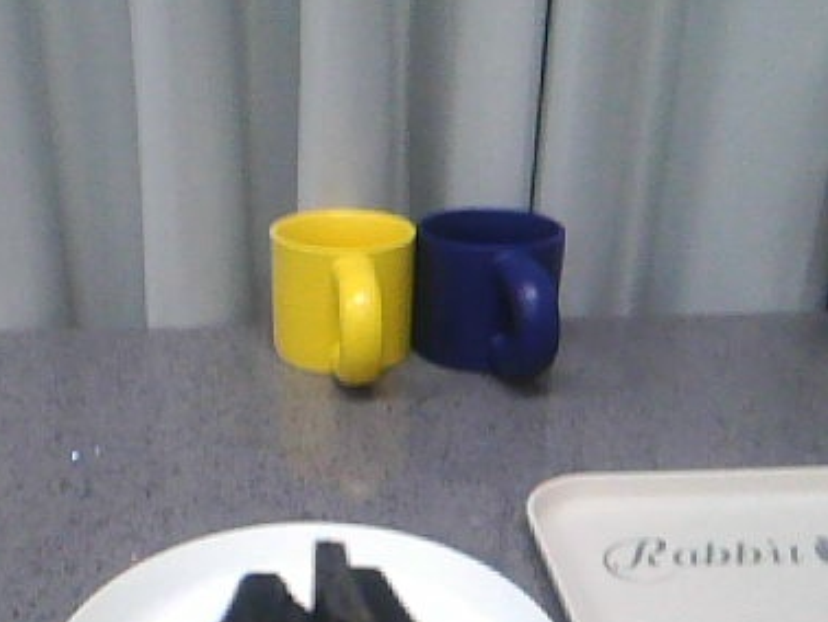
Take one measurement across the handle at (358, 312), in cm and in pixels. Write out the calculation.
True span ≈ 7.3 cm
Endpoints: (358, 255), (358, 384)
Span in the image = 384 - 255 = 129 px
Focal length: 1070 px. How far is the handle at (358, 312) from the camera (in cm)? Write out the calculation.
Depth = focal length × true span / span in the image = 1070 × 7.3 / 129 = 60.6 cm
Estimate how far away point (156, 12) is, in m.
0.64
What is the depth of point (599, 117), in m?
0.67
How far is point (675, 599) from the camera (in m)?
0.43
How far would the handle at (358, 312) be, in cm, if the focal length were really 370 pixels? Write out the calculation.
Depth = focal length × true span / span in the image = 370 × 7.3 / 129 = 20.9 cm
